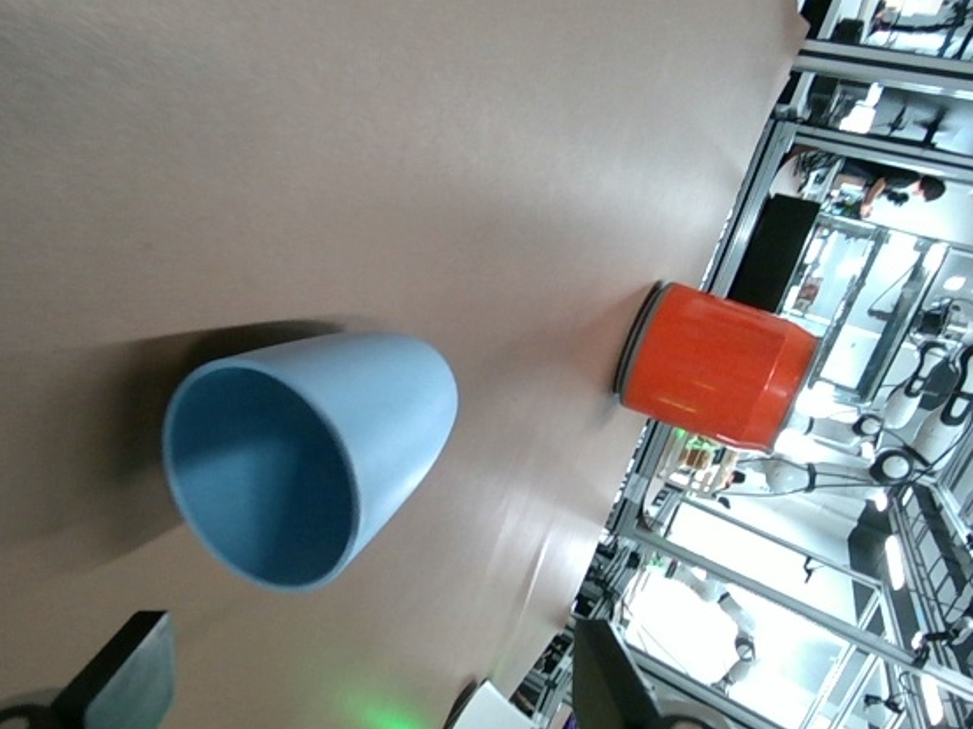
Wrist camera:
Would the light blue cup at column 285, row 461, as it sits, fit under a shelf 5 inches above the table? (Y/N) Y
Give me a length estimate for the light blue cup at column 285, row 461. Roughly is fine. approx. 4 inches
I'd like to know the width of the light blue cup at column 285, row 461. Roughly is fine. approx. 3 inches
